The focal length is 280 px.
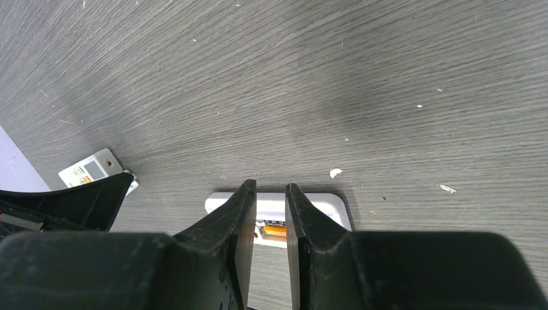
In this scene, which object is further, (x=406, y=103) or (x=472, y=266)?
(x=406, y=103)

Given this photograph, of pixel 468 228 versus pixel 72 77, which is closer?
pixel 468 228

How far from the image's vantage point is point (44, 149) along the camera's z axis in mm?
437

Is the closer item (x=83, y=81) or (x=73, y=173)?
(x=83, y=81)

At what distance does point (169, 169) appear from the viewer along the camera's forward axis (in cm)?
28.8

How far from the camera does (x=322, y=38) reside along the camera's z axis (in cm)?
14.9

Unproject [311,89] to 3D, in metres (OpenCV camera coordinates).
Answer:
(0.021, -0.040, 0.167)

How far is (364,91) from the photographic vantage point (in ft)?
0.500

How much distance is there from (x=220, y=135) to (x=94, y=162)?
0.637ft

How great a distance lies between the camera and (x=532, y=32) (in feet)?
0.359

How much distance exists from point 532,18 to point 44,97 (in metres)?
0.455

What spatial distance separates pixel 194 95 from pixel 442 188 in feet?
0.596

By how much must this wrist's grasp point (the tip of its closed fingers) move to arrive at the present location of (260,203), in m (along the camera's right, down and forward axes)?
(-0.008, 0.020, 0.069)

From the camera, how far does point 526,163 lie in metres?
0.132

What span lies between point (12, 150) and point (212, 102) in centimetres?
54.5

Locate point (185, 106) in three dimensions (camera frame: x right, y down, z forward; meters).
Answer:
(-0.073, -0.041, 0.228)

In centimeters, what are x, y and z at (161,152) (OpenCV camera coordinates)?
(-11.5, -0.3, 27.9)

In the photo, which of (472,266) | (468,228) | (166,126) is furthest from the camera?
(166,126)

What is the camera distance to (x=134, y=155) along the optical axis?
30.8 cm

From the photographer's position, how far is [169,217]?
34.2cm

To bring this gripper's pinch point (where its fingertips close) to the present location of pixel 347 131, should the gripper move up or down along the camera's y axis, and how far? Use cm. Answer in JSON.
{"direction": "up", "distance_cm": 3.2}

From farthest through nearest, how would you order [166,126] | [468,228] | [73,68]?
[73,68] > [166,126] > [468,228]

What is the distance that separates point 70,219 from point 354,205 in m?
0.262

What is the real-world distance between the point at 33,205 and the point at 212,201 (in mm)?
160

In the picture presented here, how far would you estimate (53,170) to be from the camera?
0.465m

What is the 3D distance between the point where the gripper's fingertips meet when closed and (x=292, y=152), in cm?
5.4

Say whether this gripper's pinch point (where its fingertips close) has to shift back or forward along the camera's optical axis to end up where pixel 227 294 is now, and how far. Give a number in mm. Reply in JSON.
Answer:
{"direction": "back", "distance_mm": 73}
